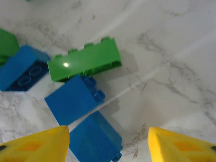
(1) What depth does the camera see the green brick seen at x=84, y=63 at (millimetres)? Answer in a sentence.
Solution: In camera coordinates, the green brick seen at x=84, y=63 has a depth of 113mm.
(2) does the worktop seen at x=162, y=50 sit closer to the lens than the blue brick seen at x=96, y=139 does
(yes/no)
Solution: No.
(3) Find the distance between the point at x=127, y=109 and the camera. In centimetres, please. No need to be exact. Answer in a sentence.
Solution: The estimated depth of the point at x=127, y=109 from the camera is 14cm.
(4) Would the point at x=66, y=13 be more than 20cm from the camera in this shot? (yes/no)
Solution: No.
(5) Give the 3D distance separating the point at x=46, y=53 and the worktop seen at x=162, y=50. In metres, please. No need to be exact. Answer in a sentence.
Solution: The distance separating the point at x=46, y=53 and the worktop seen at x=162, y=50 is roughly 0.13m.
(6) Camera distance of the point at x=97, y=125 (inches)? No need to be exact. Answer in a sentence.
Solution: The point at x=97, y=125 is at a depth of 4in.
